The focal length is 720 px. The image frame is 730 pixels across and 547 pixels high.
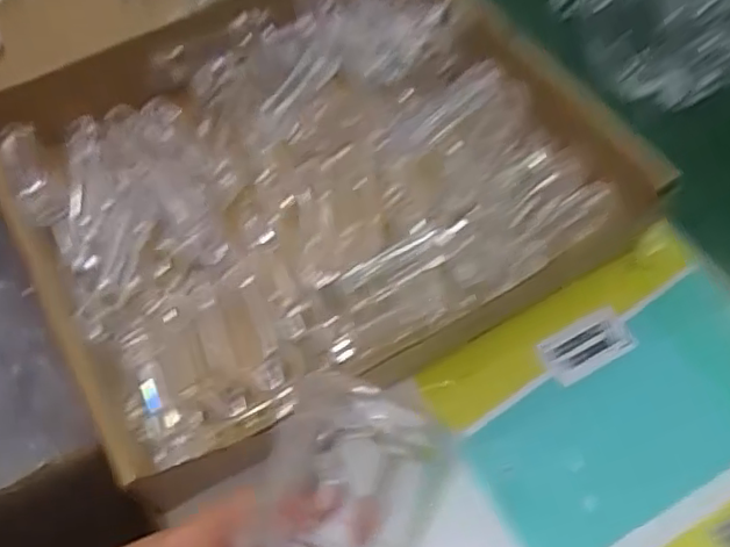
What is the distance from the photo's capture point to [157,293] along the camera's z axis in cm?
40.1

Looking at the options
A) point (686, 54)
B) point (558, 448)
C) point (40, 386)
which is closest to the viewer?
point (558, 448)

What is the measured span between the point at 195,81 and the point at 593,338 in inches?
11.43

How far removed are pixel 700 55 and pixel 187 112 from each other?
33.8 cm

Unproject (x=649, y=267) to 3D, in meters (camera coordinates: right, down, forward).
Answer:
(0.163, -0.003, 0.423)

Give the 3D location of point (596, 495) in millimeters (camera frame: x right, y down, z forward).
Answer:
(115, 111, 362)

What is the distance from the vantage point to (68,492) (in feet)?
1.446

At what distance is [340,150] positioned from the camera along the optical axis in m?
0.458

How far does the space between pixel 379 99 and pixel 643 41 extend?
189 millimetres

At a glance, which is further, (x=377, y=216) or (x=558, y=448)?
(x=377, y=216)

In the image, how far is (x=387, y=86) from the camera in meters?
0.479

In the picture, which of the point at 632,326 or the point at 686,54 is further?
the point at 686,54

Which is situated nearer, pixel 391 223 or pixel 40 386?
pixel 391 223

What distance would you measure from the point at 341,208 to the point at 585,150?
147mm

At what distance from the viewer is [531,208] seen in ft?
1.325

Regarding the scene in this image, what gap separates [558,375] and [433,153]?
148 millimetres

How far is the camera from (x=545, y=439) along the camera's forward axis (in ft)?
1.232

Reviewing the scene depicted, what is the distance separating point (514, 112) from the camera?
439mm

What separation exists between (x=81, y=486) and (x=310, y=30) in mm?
329

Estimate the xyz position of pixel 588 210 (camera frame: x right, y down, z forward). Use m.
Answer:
(0.119, -0.034, 0.391)

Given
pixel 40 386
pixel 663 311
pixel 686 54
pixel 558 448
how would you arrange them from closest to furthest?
pixel 558 448 < pixel 663 311 < pixel 686 54 < pixel 40 386

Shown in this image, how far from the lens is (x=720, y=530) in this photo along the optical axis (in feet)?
1.154

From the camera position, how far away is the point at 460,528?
1.140 ft
